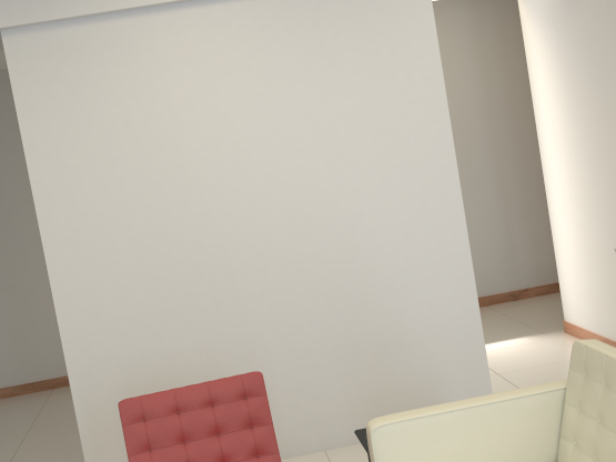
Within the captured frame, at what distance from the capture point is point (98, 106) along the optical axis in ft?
18.5

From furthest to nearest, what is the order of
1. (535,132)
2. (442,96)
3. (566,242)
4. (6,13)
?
(535,132), (566,242), (442,96), (6,13)

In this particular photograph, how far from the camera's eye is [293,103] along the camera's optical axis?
5775 mm

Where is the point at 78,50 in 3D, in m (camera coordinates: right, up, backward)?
(-1.31, 1.03, -5.61)

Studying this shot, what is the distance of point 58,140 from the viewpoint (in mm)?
5625

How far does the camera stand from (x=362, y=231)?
231 inches

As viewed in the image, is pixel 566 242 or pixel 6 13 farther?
pixel 566 242

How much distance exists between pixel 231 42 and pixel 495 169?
175 inches

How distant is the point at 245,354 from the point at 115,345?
0.76 m

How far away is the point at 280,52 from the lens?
18.9 ft

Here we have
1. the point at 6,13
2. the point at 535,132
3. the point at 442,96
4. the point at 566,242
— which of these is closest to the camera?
the point at 6,13

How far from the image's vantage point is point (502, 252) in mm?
9564

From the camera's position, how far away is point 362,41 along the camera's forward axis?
5.80 metres

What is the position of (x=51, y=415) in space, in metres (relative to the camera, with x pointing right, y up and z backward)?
(-2.11, -1.52, -8.04)

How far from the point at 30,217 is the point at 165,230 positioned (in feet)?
12.1

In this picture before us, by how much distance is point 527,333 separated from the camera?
8.12m

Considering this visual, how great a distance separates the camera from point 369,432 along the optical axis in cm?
378

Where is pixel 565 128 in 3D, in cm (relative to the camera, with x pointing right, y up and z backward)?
(188, 75, -721)

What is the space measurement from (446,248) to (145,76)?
6.74 ft

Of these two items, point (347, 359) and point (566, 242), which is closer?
point (347, 359)

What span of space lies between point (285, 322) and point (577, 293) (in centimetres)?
277

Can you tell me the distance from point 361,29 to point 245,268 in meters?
1.56

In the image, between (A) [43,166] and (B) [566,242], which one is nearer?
(A) [43,166]
